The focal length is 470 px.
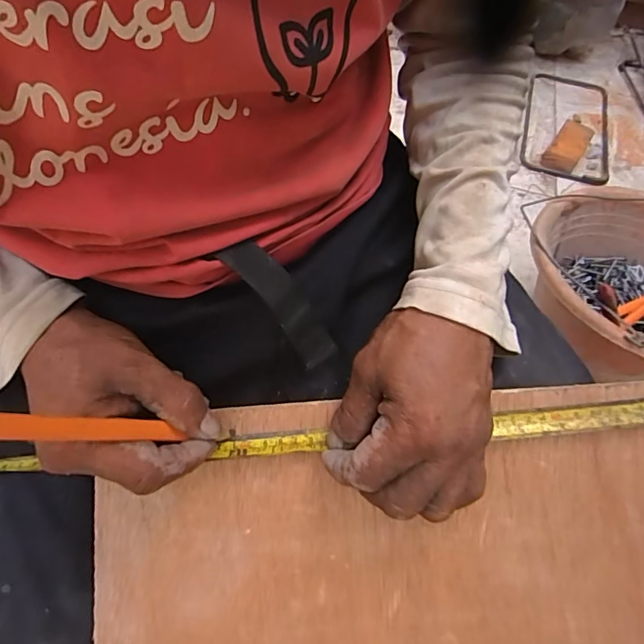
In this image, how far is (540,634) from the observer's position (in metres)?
0.317

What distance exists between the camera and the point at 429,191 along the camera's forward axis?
314 mm

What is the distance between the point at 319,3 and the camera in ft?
0.674

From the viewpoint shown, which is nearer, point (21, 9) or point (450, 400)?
point (21, 9)

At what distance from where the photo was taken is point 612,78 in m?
1.008

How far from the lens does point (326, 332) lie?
0.315 metres

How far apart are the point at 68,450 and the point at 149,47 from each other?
0.197 metres

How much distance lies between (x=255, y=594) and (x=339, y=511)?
7.4cm

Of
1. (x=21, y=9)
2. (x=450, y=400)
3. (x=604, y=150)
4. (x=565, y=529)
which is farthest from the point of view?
(x=604, y=150)

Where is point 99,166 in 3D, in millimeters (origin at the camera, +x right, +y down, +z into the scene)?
(-114, -81, 229)

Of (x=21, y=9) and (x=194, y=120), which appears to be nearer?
(x=21, y=9)

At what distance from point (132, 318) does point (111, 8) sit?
0.190 meters

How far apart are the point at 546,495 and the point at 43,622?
12.61 inches

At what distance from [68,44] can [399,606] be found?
34.9 centimetres

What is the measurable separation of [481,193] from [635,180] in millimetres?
774

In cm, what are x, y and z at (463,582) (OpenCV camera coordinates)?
(8.6, 15.6, 31.9)

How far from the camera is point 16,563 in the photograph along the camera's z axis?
0.309 metres

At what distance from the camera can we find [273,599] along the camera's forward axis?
0.323m

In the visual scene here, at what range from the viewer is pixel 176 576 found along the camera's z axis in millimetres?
325

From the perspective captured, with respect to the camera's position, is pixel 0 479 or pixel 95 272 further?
pixel 0 479

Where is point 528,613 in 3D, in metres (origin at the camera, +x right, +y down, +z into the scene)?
(0.124, 0.172, 0.317)

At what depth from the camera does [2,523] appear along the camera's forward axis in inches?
12.25

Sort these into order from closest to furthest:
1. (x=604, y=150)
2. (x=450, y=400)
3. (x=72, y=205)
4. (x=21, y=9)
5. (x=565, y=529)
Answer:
(x=21, y=9) → (x=72, y=205) → (x=450, y=400) → (x=565, y=529) → (x=604, y=150)
